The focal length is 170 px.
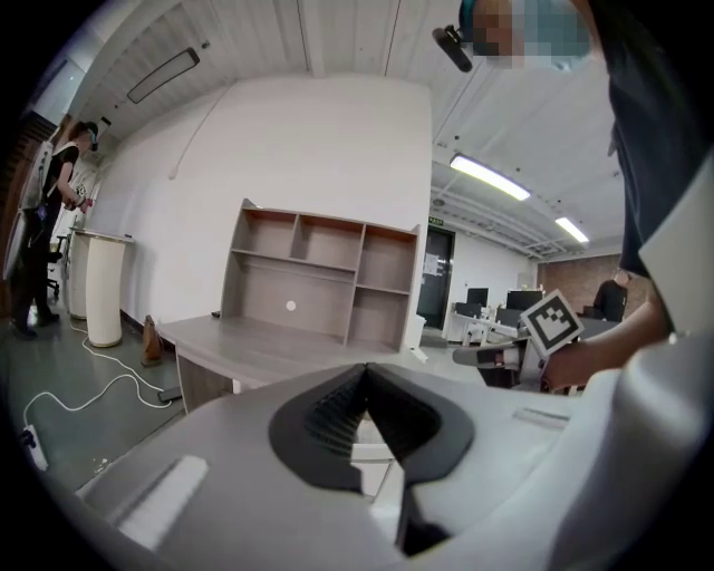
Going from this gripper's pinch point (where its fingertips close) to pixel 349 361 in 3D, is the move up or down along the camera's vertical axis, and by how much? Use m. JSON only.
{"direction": "down", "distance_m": 0.223}

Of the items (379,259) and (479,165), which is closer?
(379,259)

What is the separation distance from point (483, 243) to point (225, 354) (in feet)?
16.631

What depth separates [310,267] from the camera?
828 mm

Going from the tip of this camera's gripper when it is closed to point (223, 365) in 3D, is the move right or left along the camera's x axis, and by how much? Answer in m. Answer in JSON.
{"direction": "left", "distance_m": 0.419}

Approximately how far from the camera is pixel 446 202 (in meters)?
2.628

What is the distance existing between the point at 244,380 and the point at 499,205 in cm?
407.5

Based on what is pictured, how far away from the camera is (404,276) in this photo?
2.726 feet

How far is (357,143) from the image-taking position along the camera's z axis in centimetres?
87.2

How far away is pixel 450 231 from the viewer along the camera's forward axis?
3.833 metres

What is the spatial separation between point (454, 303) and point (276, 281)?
3934mm

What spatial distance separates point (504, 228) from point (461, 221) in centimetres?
115.2

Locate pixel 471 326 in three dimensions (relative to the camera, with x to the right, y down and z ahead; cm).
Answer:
(261.7, 101.9, 343.8)

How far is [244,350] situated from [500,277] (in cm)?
527.8

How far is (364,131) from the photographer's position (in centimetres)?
87.7

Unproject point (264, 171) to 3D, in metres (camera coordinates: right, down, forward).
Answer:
(-0.578, -0.686, 0.839)

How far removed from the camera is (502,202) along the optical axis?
2371 millimetres

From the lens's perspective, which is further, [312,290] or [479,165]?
[479,165]

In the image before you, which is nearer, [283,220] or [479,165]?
[283,220]

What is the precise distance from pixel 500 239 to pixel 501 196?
1.723 metres

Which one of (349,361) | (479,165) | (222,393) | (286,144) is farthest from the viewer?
(479,165)

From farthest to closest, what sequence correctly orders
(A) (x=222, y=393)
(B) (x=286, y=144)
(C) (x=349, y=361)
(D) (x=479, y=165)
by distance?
(D) (x=479, y=165), (B) (x=286, y=144), (A) (x=222, y=393), (C) (x=349, y=361)

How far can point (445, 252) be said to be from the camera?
12.602 feet

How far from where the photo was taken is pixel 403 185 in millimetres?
883

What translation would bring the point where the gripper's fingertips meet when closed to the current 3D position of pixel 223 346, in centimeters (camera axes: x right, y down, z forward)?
(-45.3, 15.6, 33.4)

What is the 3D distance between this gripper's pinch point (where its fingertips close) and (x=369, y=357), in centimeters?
56.2

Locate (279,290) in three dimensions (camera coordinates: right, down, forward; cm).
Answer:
(-41.4, 4.0, 82.2)
